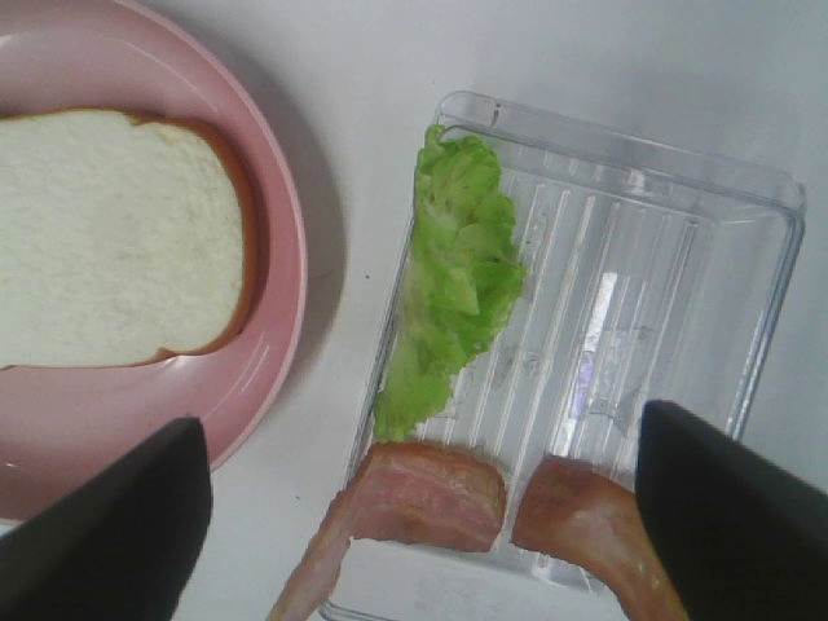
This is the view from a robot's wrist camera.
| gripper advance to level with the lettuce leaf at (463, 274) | 73 millimetres |
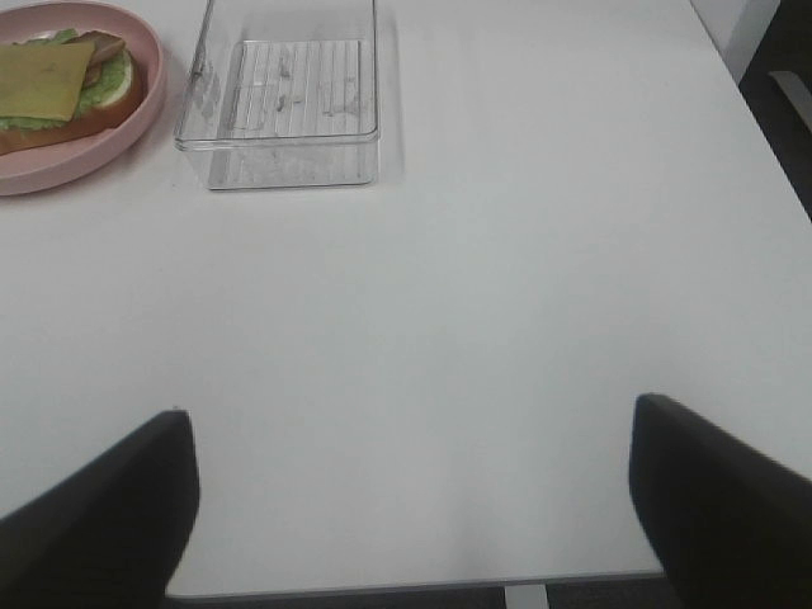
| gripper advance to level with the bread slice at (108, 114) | 385 millimetres |
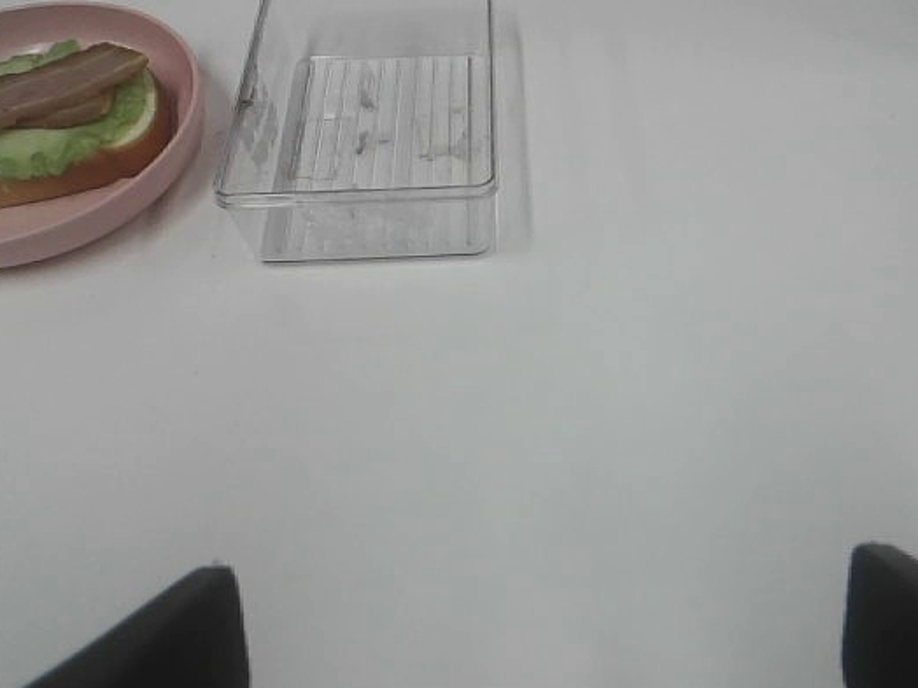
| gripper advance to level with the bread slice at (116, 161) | 383 millimetres |
